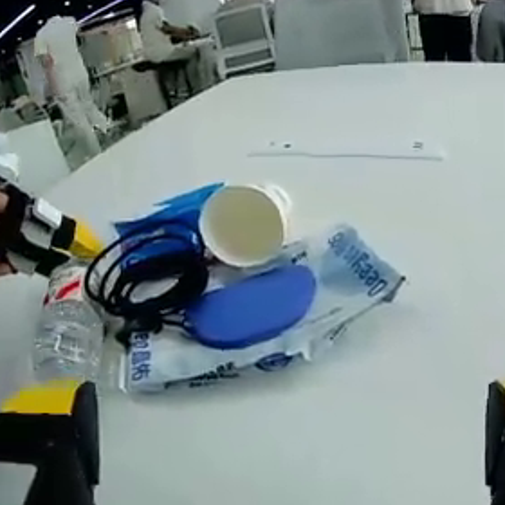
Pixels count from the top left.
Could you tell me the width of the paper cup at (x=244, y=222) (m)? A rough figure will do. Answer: 0.08 m
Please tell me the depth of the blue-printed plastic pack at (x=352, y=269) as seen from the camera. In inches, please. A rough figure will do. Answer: 12 in
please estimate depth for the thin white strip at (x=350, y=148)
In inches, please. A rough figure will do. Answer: 22 in
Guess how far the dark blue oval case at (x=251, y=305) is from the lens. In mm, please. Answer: 307 mm
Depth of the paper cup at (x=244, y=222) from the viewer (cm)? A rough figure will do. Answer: 33 cm
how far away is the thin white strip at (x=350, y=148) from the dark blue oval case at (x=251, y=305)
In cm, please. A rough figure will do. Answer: 33 cm
